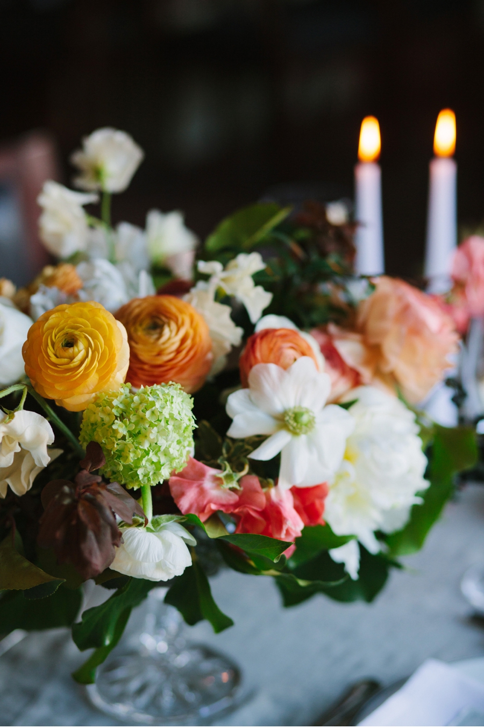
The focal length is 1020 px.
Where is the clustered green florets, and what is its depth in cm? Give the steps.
Pixel: (140, 432)
Opposite edges: (79, 439), (194, 426)
Size in the image = sqrt((194 - 79)^2 + (439 - 426)^2) = 116 px
Physical size: about 6.2 cm
Distance = focal length * physical size / size in the image = 1020 * 6.2 / 116 = 54.5 cm
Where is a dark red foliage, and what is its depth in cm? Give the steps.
Pixel: (84, 517)
Opposite edges: (77, 569), (96, 443)
Size in the image = sqrt((96 - 77)^2 + (569 - 443)^2) = 127 px
Physical size: about 6.4 cm
Distance = focal length * physical size / size in the image = 1020 * 6.4 / 127 = 51.4 cm
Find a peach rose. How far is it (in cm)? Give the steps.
Pixel: (401, 338)
Opposite edges: (378, 278), (424, 397)
Size in the image = sqrt((424 - 378)^2 + (397 - 278)^2) = 128 px
Physical size: about 8.5 cm
Distance = focal length * physical size / size in the image = 1020 * 8.5 / 128 = 67.7 cm
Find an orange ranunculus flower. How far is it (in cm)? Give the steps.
Pixel: (76, 354)
Opposite edges: (35, 388), (115, 319)
Size in the image = sqrt((115 - 35)^2 + (388 - 319)^2) = 106 px
Physical size: about 5.7 cm
Distance = focal length * physical size / size in the image = 1020 * 5.7 / 106 = 54.8 cm
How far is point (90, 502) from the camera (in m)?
0.515
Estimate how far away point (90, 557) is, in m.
0.502
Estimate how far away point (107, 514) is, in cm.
51.2
